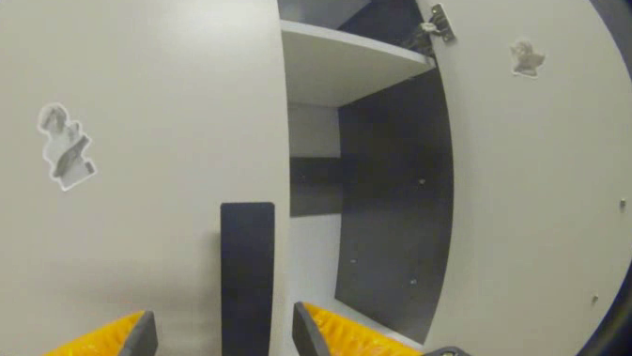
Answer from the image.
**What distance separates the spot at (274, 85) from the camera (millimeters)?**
214 mm

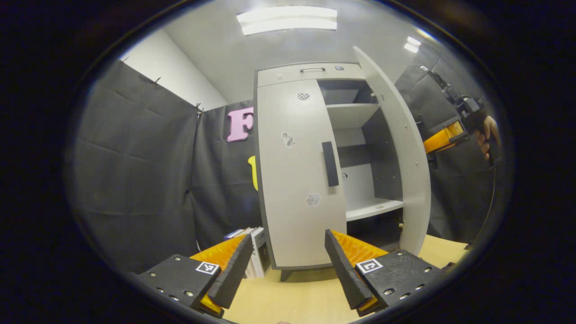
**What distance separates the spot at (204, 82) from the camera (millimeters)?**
1624 mm

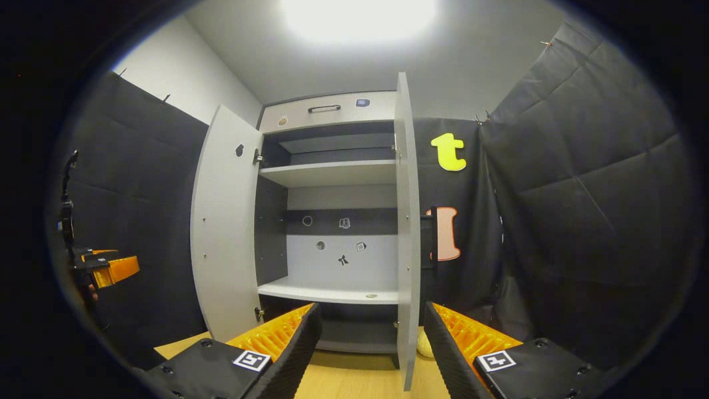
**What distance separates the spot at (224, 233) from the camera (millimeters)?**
133 mm

